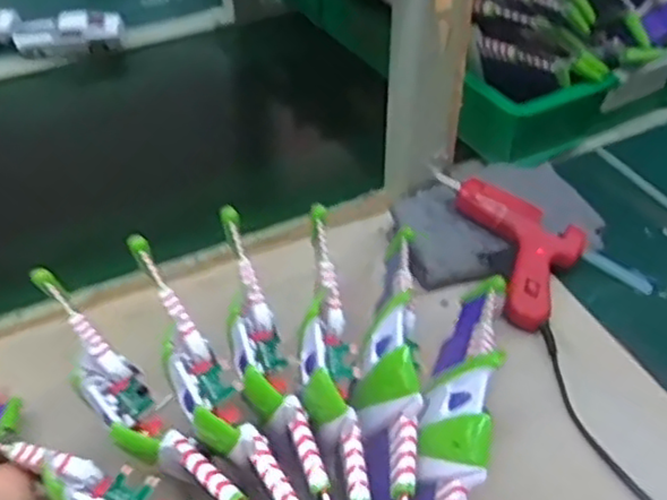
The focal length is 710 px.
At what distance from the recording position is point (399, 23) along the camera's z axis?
1.920 feet

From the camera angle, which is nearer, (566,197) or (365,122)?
(566,197)

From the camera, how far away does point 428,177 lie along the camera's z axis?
25.87 inches

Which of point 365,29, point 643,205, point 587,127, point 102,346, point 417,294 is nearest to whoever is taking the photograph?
point 102,346

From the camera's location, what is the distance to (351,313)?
0.61 metres

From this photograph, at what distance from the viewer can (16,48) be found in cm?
89.7

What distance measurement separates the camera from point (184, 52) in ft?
3.23

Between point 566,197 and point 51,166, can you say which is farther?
point 51,166

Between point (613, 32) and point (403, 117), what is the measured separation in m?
0.31

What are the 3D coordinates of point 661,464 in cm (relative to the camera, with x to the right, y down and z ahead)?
(22.7, 14.8, 49.2)

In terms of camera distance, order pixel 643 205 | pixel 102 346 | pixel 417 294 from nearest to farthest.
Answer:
pixel 102 346 → pixel 417 294 → pixel 643 205

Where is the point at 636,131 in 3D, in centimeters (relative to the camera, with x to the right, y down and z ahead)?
(33.1, -12.9, 77.8)

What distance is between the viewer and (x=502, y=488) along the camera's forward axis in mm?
488

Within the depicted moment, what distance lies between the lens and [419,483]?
422mm

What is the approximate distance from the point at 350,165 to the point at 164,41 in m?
0.31

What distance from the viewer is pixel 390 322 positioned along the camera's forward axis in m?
0.47

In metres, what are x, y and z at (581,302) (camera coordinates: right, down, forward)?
(0.208, 0.044, 0.599)

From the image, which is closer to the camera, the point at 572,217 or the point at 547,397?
the point at 547,397

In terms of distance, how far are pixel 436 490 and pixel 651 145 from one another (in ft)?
1.62

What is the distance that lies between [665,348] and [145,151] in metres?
0.72

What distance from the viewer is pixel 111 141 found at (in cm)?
99.3

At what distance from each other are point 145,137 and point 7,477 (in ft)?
2.16

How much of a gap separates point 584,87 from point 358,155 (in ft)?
1.20
